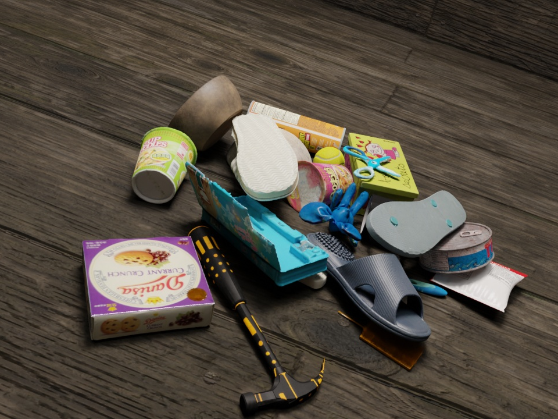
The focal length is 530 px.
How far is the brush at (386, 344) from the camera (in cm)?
75.1
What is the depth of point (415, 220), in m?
0.859
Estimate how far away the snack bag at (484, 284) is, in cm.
92.4
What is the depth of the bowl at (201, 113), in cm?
105.1
